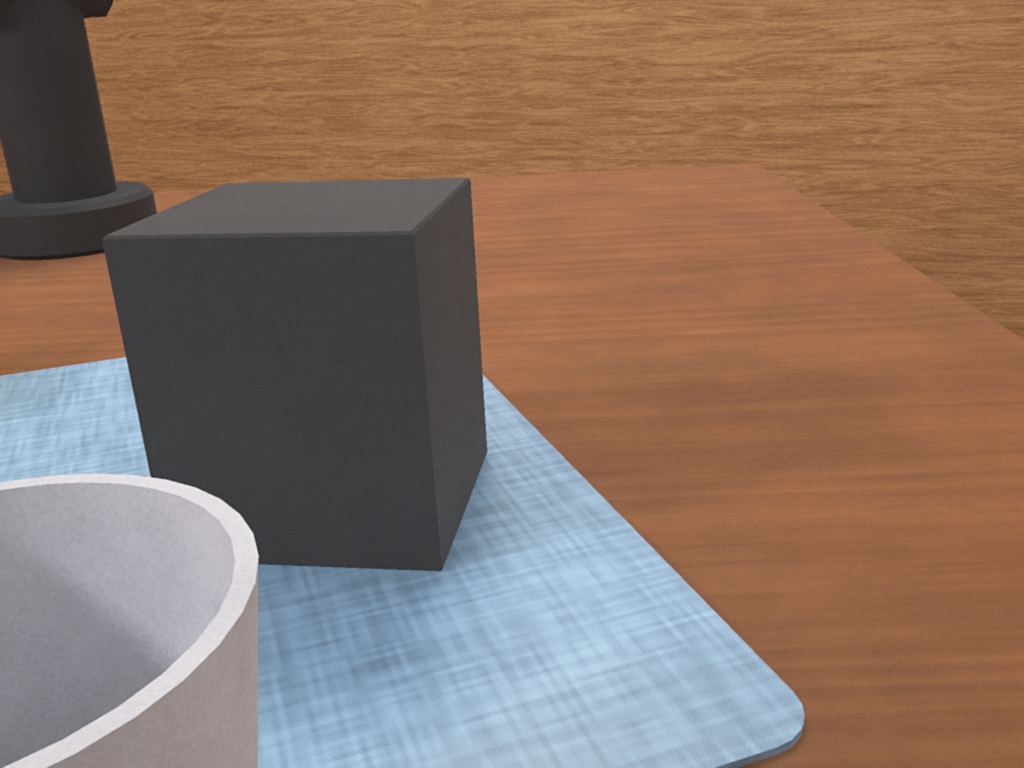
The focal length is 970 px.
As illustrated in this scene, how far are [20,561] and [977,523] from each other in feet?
0.829

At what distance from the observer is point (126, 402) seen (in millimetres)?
403

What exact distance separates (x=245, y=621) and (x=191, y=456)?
0.520 feet

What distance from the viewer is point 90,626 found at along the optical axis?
0.159 meters

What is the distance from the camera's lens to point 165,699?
10.5 centimetres

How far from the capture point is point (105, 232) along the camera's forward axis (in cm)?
66.9

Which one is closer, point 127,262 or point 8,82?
point 127,262

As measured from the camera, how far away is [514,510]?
302 millimetres

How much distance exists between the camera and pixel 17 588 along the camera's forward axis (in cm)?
15.6

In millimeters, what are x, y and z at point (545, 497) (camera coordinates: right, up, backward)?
(11, -36, -309)

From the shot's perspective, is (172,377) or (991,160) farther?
(991,160)

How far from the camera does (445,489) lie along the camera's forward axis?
0.897ft

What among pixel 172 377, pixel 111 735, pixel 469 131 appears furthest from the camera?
pixel 469 131

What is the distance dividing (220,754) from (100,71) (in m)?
3.676

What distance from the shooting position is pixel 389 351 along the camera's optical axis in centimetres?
24.8

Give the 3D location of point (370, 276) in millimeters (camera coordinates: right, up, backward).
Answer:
(-35, 27, -241)

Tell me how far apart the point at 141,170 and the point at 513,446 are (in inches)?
135.57
